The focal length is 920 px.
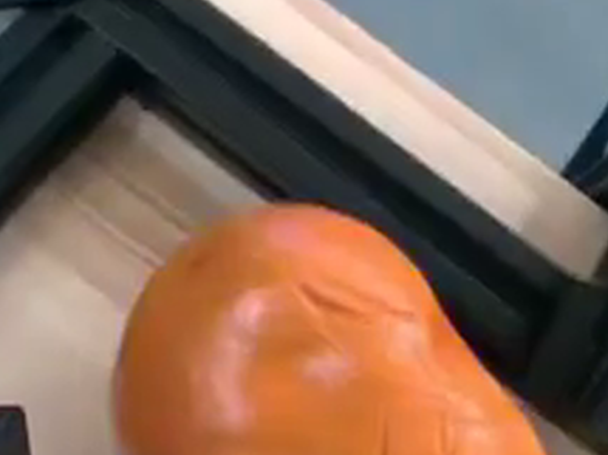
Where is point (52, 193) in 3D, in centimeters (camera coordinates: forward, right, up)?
(19.4, -5.4, 0.7)

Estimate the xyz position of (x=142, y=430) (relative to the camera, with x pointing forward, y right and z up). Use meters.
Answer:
(0.134, -0.024, -0.031)

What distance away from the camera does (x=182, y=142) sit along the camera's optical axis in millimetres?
201

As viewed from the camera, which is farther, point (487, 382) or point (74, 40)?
point (74, 40)

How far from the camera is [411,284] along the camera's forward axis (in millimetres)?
141

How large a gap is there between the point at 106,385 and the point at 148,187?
0.044 metres

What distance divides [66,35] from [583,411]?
0.405ft

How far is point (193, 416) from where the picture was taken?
0.424ft

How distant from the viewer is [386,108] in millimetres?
194

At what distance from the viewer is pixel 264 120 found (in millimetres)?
188

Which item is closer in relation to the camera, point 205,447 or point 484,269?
point 205,447

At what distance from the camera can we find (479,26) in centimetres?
125.6

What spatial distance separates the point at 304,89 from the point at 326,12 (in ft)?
0.098

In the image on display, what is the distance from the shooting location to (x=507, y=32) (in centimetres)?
125.8

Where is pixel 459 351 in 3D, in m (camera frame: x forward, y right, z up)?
(0.137, 0.023, -0.019)

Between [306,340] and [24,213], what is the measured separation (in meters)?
0.088

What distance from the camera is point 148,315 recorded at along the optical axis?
13.8 centimetres

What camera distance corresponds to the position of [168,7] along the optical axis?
18.7cm

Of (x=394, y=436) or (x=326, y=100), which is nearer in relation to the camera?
(x=394, y=436)

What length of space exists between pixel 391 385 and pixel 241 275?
1.05 inches

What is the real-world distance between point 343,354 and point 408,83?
86mm
